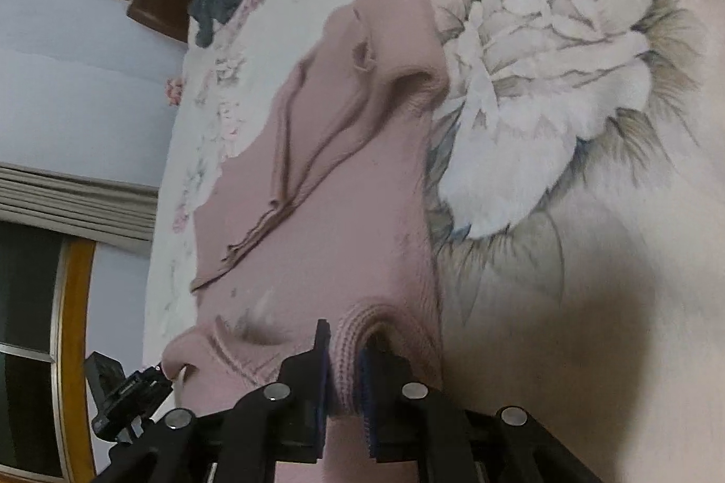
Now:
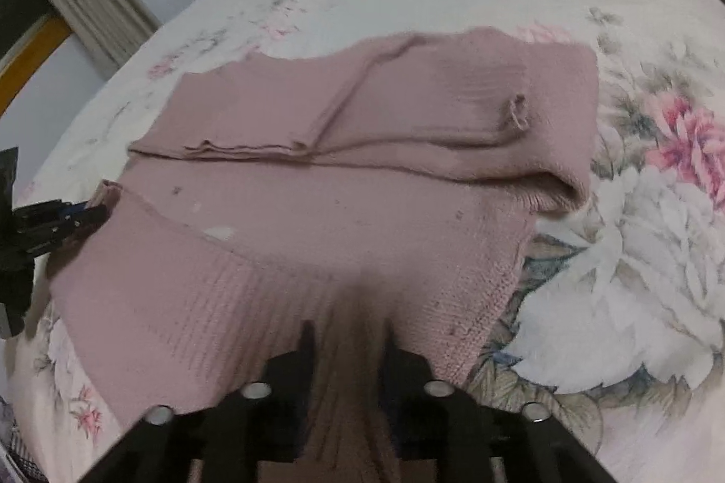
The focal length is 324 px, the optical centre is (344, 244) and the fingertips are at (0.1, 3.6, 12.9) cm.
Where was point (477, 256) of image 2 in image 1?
[397, 179]
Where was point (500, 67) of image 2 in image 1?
[346, 34]
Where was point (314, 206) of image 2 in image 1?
[303, 234]
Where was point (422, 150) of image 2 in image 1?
[336, 142]
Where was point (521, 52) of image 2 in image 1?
[353, 8]
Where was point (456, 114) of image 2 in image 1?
[343, 96]
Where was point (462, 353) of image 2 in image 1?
[418, 254]
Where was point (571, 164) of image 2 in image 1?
[406, 58]
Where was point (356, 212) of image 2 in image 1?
[324, 216]
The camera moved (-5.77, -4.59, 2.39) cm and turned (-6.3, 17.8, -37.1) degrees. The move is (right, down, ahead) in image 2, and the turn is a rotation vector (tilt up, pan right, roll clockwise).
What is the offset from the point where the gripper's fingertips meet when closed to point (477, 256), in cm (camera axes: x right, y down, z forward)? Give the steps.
Same point in image 1: (397, 179)
Lens distortion: small
With the camera's turn undone = (397, 179) rotated by (6.3, -17.8, 37.1) degrees = (342, 159)
Parallax in x = 342 - 477 = -135 px
Pixels from centre = 342 - 344 = -2 px
Depth = (focal length * move right - pixels from centre * move ahead) / parallax = (324 * (-5.77) - (-2) * 2.39) / (-135) = (-1869.48 - (-4.78)) / (-135) = -1864.7 / (-135) = 13.8 cm
Right of the camera ≈ 6.1 cm
Down from the camera ≈ 0.5 cm
Offset = (right, down, depth) - fingertips = (6.1, 0.5, 13.8) - (0.1, 3.6, 12.9) = (6.0, -3.1, 0.9) cm
Between the fingers? no
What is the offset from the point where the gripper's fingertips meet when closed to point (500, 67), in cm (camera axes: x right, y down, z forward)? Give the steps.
Same point in image 1: (346, 34)
Lens distortion: too large to triangulate
Estimated depth ≈ 18.0 cm
Right of the camera ≈ 10.8 cm
Down from the camera ≈ -12.2 cm
Offset = (right, down, depth) - fingertips = (10.8, -12.2, 18.0) - (0.1, 3.6, 12.9) = (10.7, -15.8, 5.1) cm
Between the fingers? no
